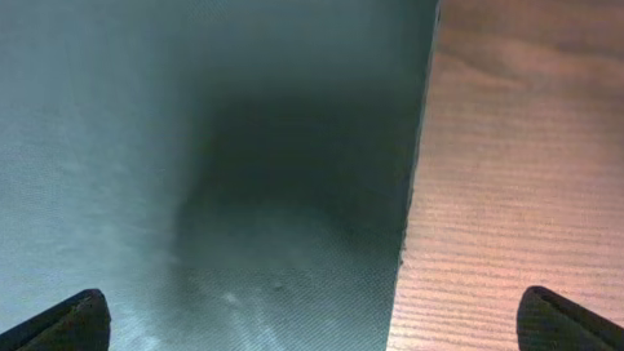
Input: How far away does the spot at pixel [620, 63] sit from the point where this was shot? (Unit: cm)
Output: about 21.3 centimeters
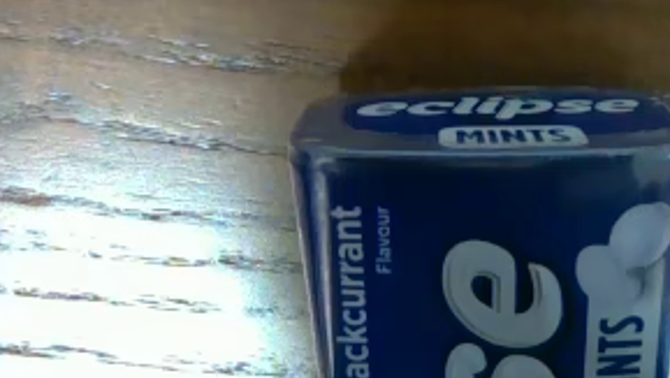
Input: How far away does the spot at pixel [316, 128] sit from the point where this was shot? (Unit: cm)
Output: about 7.2 centimeters
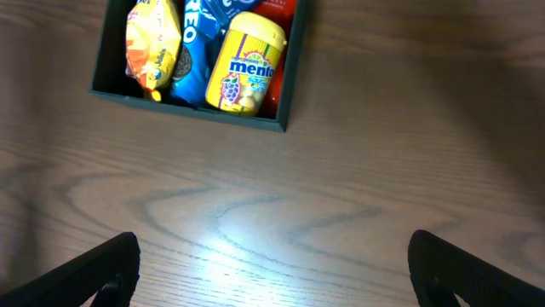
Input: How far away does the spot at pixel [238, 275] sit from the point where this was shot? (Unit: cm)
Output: about 32.4 centimeters
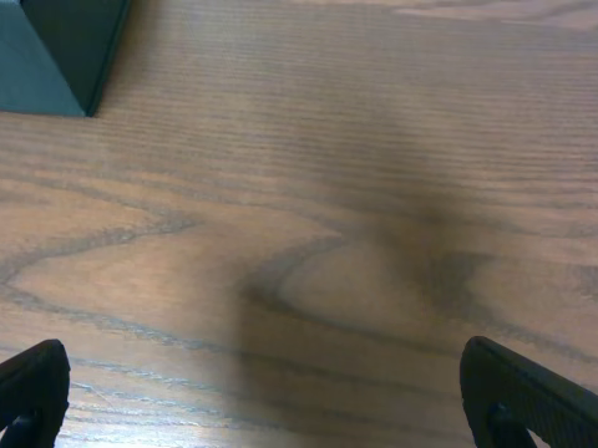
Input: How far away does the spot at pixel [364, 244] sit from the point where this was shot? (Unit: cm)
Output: about 22.1 centimeters
